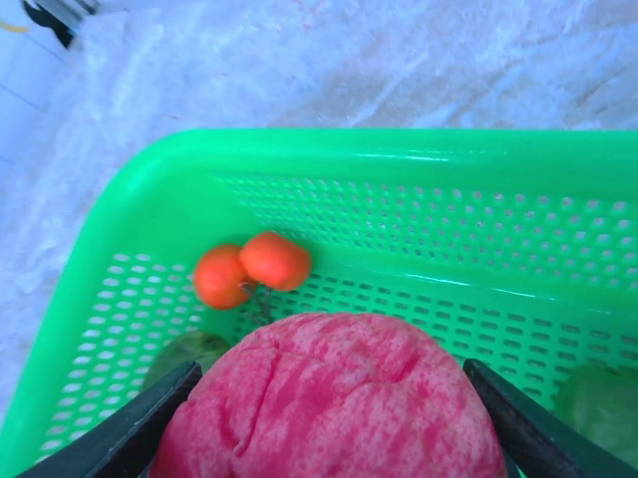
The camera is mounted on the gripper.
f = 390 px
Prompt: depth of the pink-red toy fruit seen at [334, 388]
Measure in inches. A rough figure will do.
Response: Roughly 3 in

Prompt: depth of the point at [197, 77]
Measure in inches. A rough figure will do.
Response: Roughly 15 in

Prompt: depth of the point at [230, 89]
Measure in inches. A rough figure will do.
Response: Roughly 14 in

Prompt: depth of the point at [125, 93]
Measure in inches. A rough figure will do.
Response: Roughly 16 in

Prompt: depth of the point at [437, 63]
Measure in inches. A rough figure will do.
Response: Roughly 10 in

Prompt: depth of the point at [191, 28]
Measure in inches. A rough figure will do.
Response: Roughly 16 in

